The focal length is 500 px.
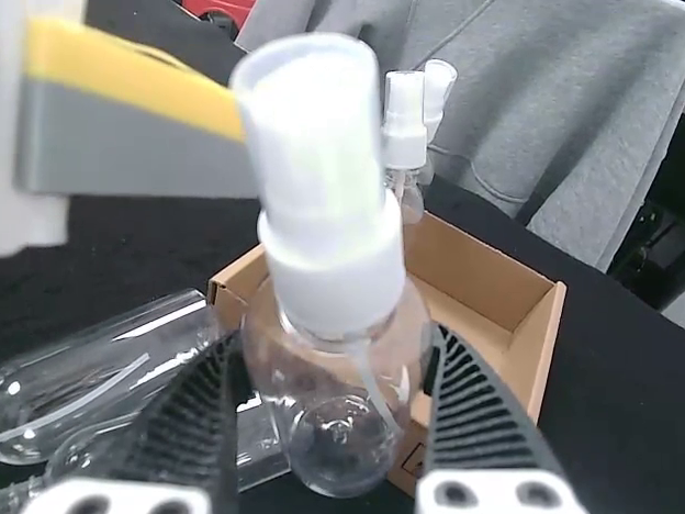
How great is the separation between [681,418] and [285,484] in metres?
0.264

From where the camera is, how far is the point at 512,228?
0.435m

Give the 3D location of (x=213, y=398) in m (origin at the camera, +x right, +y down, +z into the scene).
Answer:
(-0.026, 0.029, 0.101)

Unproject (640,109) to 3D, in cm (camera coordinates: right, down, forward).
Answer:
(23.5, -11.7, 39.7)

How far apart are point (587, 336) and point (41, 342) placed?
33.9cm

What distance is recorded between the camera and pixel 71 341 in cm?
23.8

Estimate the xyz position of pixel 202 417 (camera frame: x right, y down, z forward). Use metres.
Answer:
(-0.027, 0.031, 0.097)

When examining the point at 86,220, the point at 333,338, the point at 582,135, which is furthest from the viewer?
the point at 582,135

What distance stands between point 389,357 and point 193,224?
0.800 feet

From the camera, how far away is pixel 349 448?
12.2cm

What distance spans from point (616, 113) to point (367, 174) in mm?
414

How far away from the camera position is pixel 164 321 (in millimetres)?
248

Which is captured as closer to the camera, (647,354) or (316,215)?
(316,215)

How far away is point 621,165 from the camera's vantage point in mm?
412

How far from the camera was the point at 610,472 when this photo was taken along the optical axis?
0.275 metres

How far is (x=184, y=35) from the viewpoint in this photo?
1.742 feet

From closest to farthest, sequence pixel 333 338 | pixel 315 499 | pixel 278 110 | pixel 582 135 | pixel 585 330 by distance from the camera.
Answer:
pixel 278 110
pixel 333 338
pixel 315 499
pixel 585 330
pixel 582 135

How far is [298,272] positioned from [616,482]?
0.887 feet

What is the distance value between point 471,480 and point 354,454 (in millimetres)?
51

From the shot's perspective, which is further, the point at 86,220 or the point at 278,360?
the point at 86,220

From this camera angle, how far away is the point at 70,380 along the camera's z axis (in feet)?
0.739

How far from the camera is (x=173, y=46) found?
50.9 cm

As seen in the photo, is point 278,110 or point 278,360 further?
point 278,360
